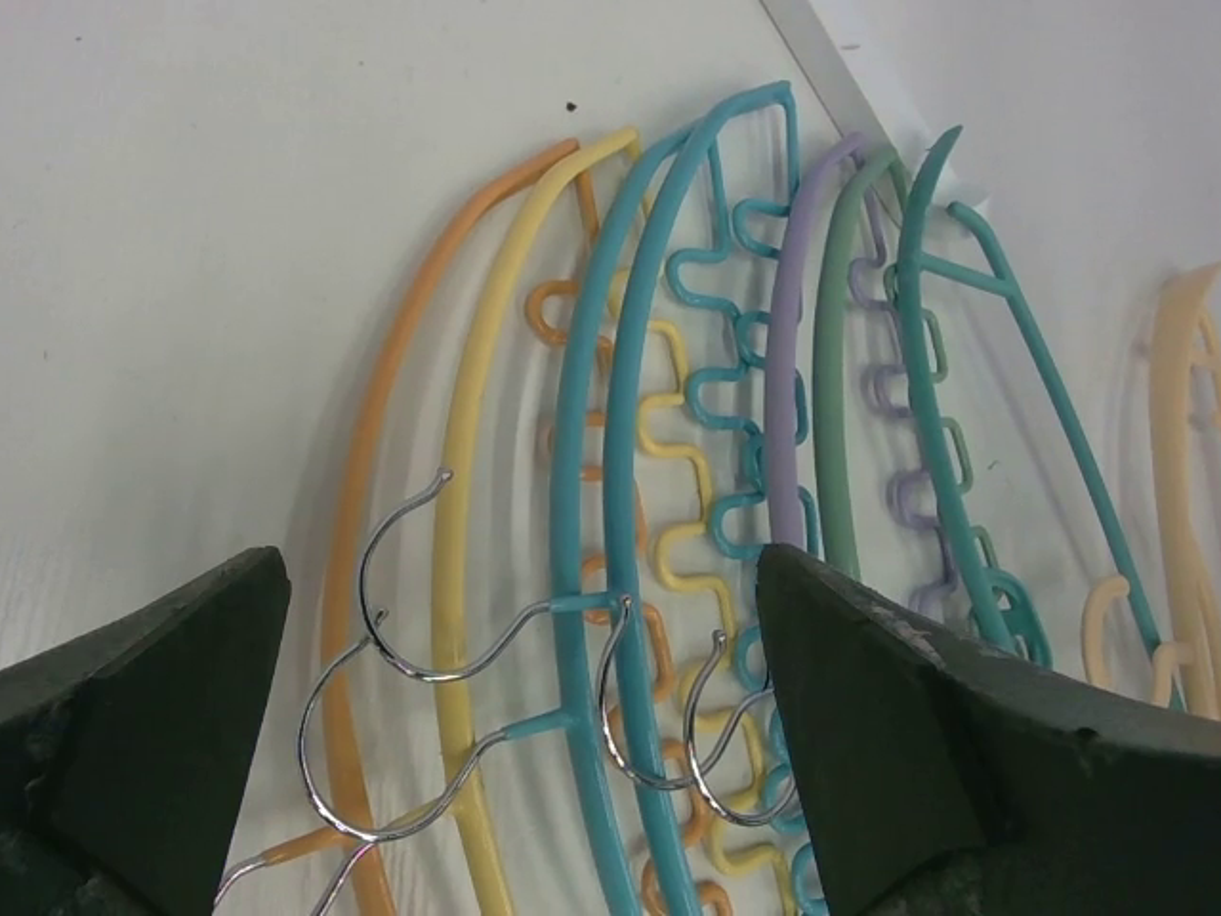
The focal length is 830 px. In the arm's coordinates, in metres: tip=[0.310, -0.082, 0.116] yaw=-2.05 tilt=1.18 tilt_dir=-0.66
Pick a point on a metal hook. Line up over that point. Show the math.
Metal hook: pixel (767, 815)
Going straight down, the gripper lands at: (379, 608)
Offset right in the picture ≈ 0.134 m
Offset up in the picture ≈ -0.065 m
Picture right, in the arm's axes = (cos(yaw), sin(yaw)) = (cos(-2.05), sin(-2.05)) = (-0.461, -0.887)
Picture up, in the arm's axes = (-sin(yaw), cos(yaw)) = (0.887, -0.461)
Move = offset right × picture right + offset up × picture up = 0.134 × (-0.461, -0.887) + (-0.065) × (0.887, -0.461) = (-0.119, -0.089) m
New position = tip + move = (0.310, -0.082) + (-0.119, -0.089) = (0.191, -0.171) m
Length of the move = √((-0.119)² + (-0.089)²) = 0.149 m
Lined up already (within 0.02 m)? 0.149 ≥ 0.02, so no
